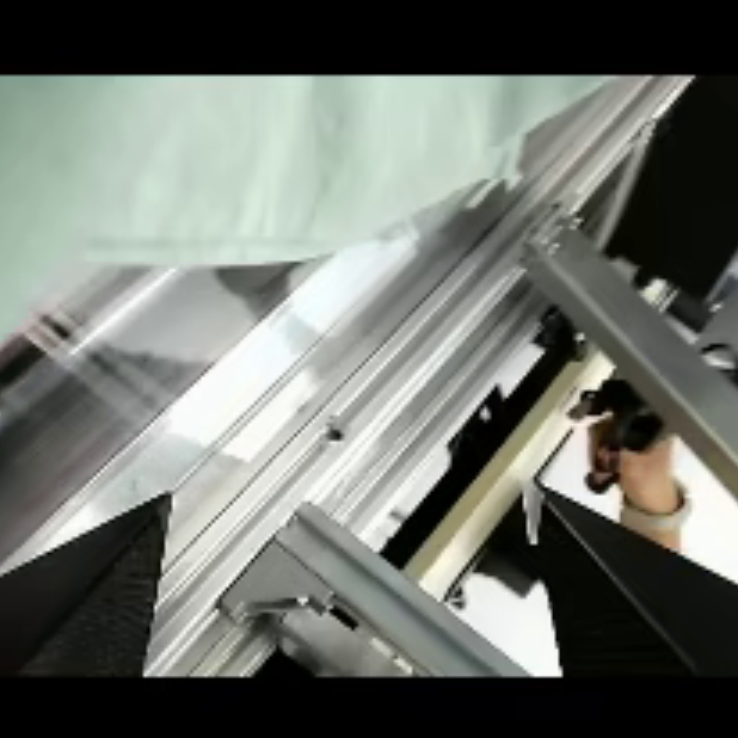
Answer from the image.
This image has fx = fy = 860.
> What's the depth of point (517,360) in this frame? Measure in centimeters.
Close to 59.6 centimeters.
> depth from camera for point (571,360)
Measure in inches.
It's roughly 28.3 inches from the lens.
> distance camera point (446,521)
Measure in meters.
The camera is 0.636 meters from point (446,521).
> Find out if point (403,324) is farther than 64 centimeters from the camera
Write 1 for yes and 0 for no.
0
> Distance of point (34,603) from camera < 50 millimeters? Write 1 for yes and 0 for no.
0
